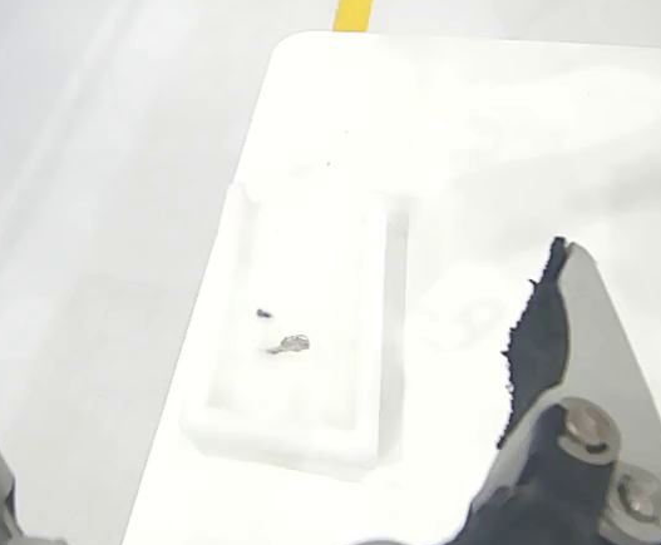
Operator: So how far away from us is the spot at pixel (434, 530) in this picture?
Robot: around 503 millimetres
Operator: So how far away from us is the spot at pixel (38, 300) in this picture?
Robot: around 1282 millimetres
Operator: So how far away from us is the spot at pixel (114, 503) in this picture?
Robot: around 1075 millimetres
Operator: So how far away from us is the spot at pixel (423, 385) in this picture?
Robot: around 560 millimetres
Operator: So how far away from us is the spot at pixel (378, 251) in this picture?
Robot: around 572 millimetres
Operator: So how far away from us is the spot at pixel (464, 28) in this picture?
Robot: around 1719 millimetres
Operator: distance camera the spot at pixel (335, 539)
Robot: around 497 millimetres
